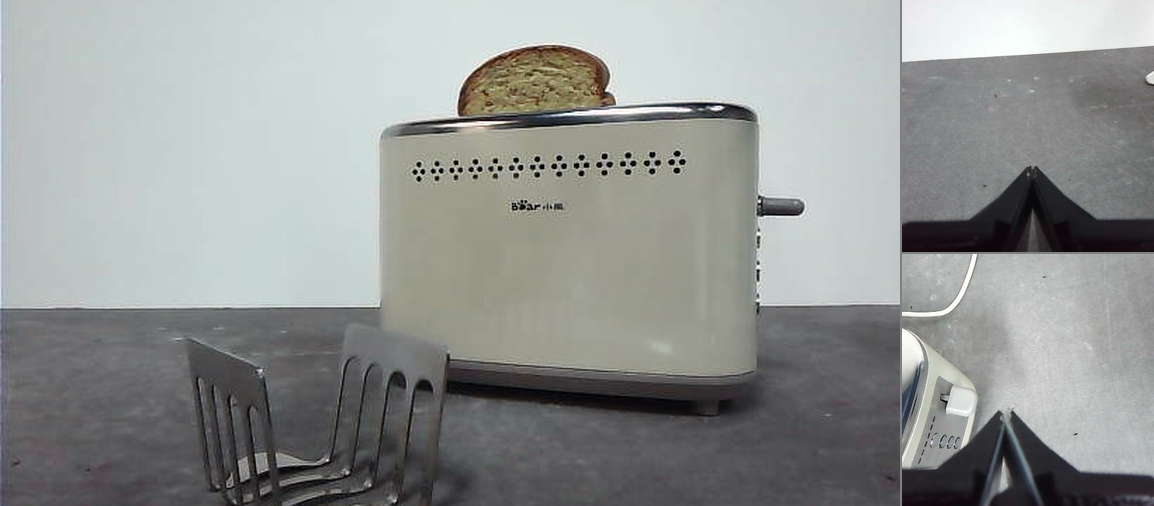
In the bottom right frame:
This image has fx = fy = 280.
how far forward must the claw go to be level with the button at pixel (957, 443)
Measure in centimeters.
15.6
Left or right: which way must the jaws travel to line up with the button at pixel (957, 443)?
left
